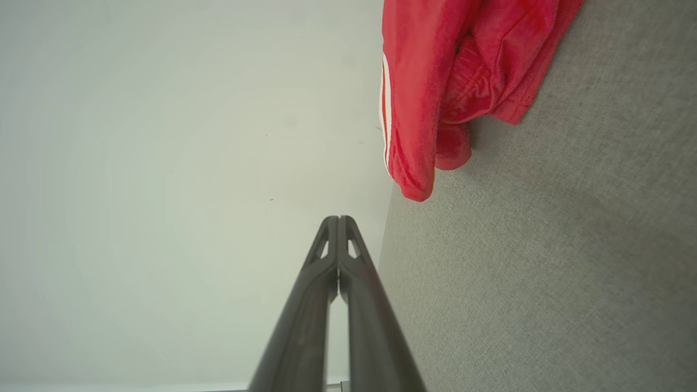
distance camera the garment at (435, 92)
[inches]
The garment at (435, 92) sits about 5.6 in away.
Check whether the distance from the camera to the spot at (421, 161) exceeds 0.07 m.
yes
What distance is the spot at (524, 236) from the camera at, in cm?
Roughly 15.8 cm.
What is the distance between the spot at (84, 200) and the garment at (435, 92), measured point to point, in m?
It comes to 0.770 m.
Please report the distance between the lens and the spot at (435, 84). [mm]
Somewhere near 142 mm.
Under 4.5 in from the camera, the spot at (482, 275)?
no
